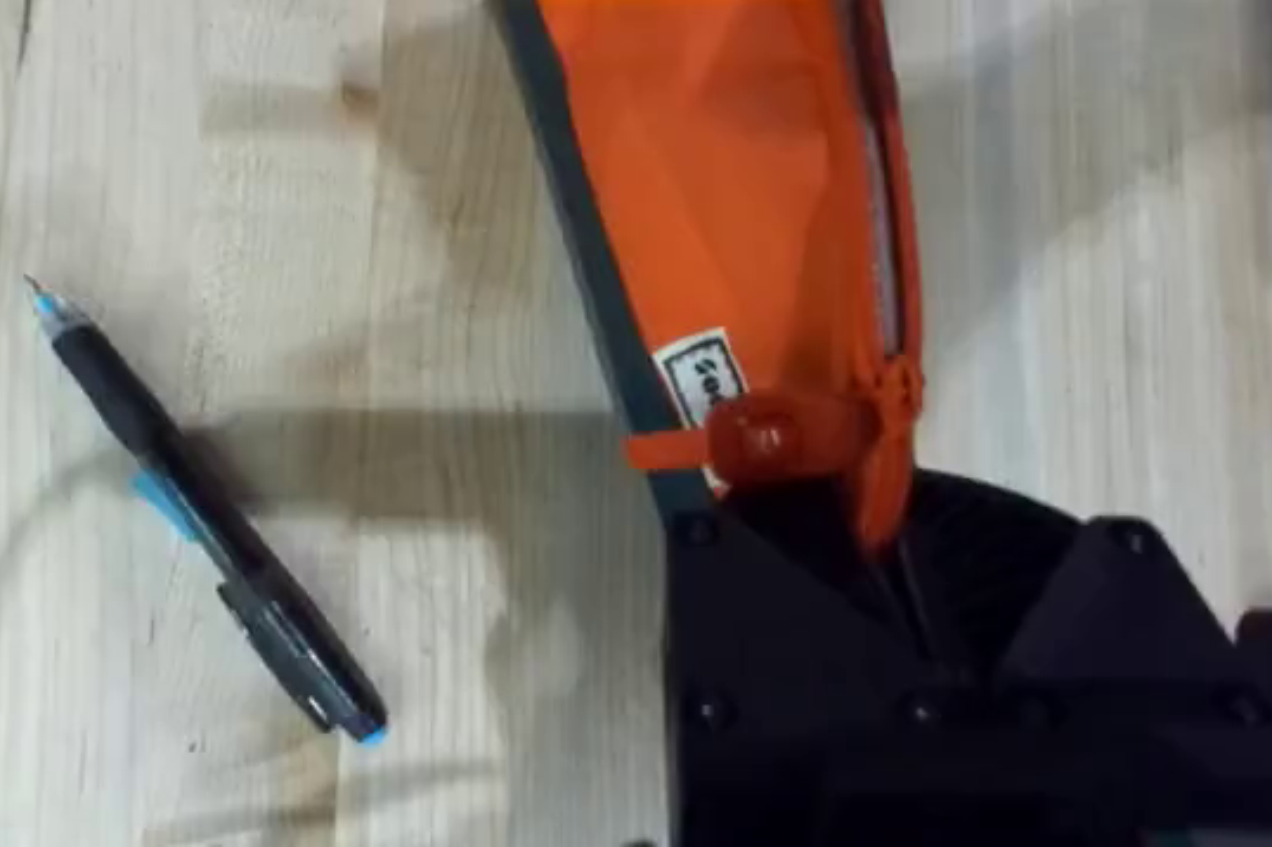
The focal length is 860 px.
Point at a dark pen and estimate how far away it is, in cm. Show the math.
Pixel: (211, 528)
Opposite edges: (28, 277), (370, 742)
Size in the image = sqrt((370 - 28)^2 + (742 - 277)^2) = 577 px
True size: about 15.0 cm
Distance = focal length * true size / size in the image = 860 * 15.0 / 577 = 22.4 cm
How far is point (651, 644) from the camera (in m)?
0.249
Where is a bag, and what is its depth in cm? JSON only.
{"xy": [729, 162], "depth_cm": 18.9}
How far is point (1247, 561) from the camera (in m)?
0.296
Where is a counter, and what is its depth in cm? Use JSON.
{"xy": [187, 351], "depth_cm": 23.1}
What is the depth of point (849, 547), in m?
0.161
